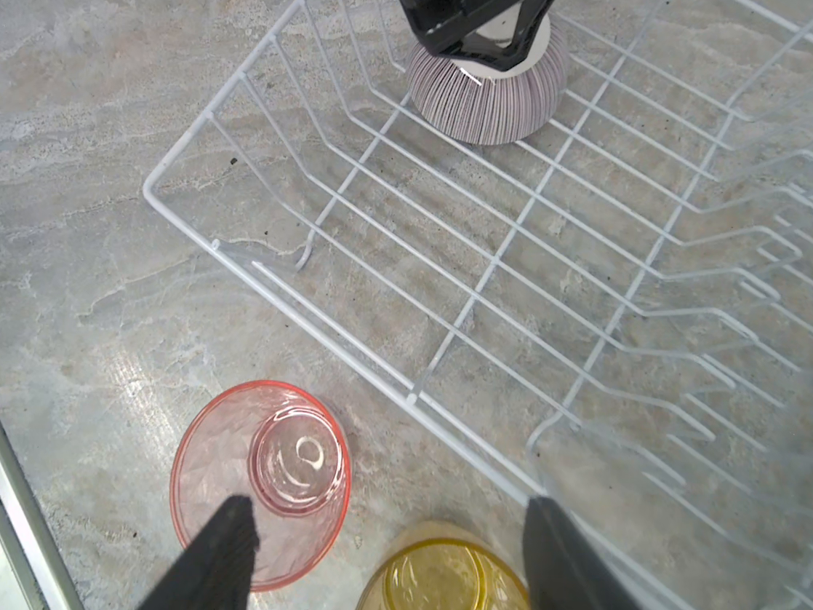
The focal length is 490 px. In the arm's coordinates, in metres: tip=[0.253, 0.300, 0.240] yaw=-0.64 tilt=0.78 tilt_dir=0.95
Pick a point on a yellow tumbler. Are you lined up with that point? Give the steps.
Yellow tumbler: pixel (436, 609)
Going straight down, the gripper lands at: (391, 449)
Gap right in the picture ≈ 0.025 m
Gap up in the picture ≈ -0.082 m
Picture right, in the arm's axes = (cos(yaw), sin(yaw)) = (cos(-0.64), sin(-0.64)) = (0.802, -0.597)
Picture up, in the arm's axes = (-sin(yaw), cos(yaw)) = (0.597, 0.802)
Move = gap right × picture right + gap up × picture up = 0.025 × (0.802, -0.597) + (-0.082) × (0.597, 0.802) = (-0.029, -0.081) m
Target = tip + move = (0.253, 0.300) + (-0.029, -0.081) = (0.224, 0.219) m
Length of the move = √((-0.029)² + (-0.081)²) = 0.086 m
Lined up (within 0.02 m)? 0.086 ≥ 0.02, so no
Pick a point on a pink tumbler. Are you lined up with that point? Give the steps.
Pink tumbler: pixel (263, 482)
Going straight down, the gripper lands at: (391, 449)
Gap right in the picture ≈ -0.080 m
Gap up in the picture ≈ -0.018 m
Picture right, in the arm's axes = (cos(yaw), sin(yaw)) = (cos(-0.64), sin(-0.64)) = (0.802, -0.597)
Picture up, in the arm's axes = (-sin(yaw), cos(yaw)) = (0.597, 0.802)
Move = gap right × picture right + gap up × picture up = -0.080 × (0.802, -0.597) + (-0.018) × (0.597, 0.802) = (-0.075, 0.033) m
Target = tip + move = (0.253, 0.300) + (-0.075, 0.033) = (0.178, 0.333) m
Length of the move = √((-0.075)² + 0.033²) = 0.082 m
Lined up (within 0.02 m)? 0.082 ≥ 0.02, so no
